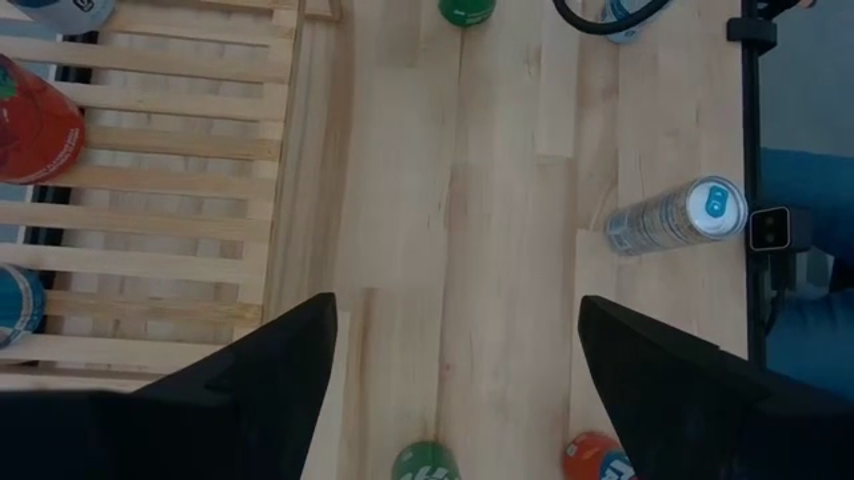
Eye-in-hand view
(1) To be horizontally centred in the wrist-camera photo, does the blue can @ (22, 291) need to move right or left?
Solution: right
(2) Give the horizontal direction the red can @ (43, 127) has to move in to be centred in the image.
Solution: right
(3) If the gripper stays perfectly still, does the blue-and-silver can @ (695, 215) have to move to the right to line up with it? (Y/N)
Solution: N.
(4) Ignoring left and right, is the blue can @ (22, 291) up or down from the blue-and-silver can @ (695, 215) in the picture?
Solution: down
